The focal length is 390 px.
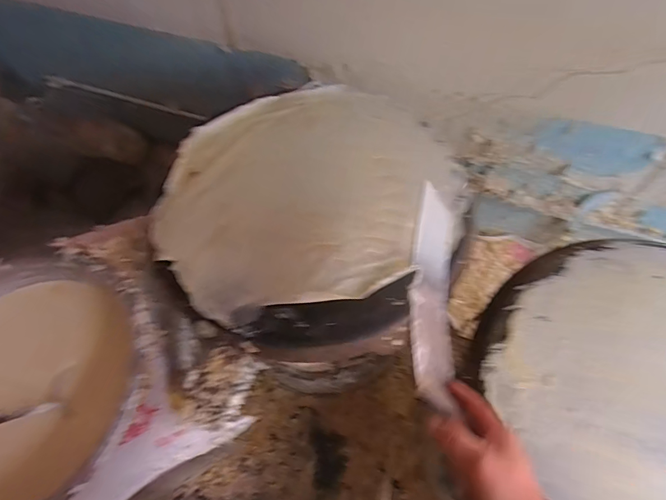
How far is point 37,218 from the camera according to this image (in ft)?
5.583

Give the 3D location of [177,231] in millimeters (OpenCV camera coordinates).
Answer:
(-301, -35, 760)

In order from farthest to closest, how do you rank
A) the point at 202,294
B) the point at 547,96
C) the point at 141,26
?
the point at 141,26
the point at 547,96
the point at 202,294

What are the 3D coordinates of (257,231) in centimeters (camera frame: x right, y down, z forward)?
(-14.2, -3.4, 73.9)

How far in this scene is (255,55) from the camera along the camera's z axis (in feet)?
4.059

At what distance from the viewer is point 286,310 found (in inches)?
26.47

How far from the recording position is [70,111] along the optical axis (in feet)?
5.352

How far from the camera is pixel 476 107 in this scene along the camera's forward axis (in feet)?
3.457

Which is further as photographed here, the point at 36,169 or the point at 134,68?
the point at 36,169

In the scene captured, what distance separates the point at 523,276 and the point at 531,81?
1.772 feet

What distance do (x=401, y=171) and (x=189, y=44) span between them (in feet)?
3.231

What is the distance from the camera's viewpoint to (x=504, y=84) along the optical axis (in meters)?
0.992

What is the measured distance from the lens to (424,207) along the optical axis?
48.4 centimetres

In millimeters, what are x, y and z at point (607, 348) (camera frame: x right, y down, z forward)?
(420, 150, 598)

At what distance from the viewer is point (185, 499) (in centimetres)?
118.6

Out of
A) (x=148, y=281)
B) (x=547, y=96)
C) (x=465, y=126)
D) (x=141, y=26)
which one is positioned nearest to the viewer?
(x=148, y=281)

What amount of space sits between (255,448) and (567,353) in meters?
1.000

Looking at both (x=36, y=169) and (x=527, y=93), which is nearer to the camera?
(x=527, y=93)

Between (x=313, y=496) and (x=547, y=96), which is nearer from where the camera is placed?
(x=547, y=96)

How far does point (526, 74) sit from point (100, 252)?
1.079m

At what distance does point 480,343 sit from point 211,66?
1.232 meters

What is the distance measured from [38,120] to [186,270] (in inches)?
55.81

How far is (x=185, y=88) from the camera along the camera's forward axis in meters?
1.455
